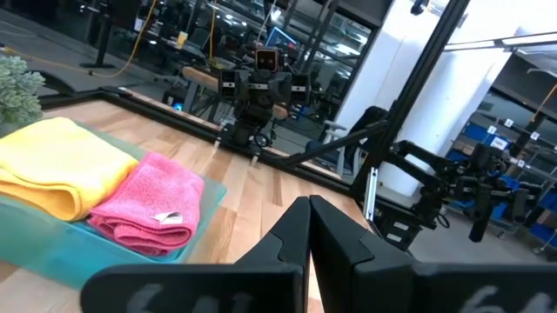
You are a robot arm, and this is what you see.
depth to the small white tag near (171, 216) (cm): 28
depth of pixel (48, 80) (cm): 55
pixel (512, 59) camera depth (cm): 422
